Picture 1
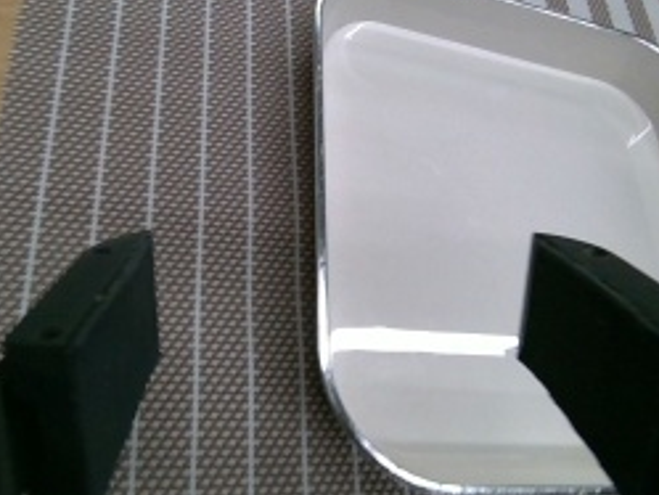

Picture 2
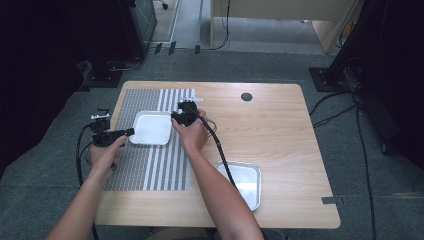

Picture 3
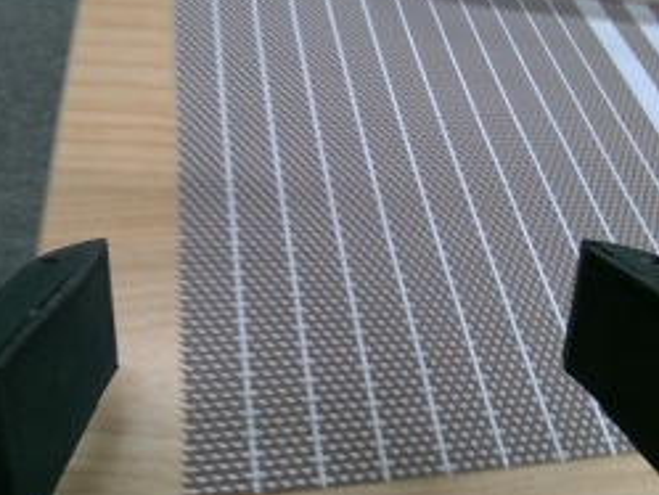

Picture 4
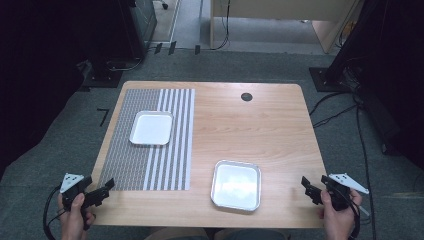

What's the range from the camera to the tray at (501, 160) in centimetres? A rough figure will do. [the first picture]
19
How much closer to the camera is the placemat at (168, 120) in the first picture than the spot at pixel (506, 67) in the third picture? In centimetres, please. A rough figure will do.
4
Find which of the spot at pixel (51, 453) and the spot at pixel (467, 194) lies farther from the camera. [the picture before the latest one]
spot at pixel (467, 194)
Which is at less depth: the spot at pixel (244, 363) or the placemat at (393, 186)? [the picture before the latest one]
spot at pixel (244, 363)
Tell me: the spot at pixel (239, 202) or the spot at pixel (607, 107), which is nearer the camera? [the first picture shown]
spot at pixel (239, 202)
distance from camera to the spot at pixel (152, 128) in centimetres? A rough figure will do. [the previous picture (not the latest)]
15
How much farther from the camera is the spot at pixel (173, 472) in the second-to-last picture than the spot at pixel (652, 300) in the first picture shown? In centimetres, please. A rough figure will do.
3
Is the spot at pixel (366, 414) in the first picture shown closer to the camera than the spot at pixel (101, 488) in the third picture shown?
No.
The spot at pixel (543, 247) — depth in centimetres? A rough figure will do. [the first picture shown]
10
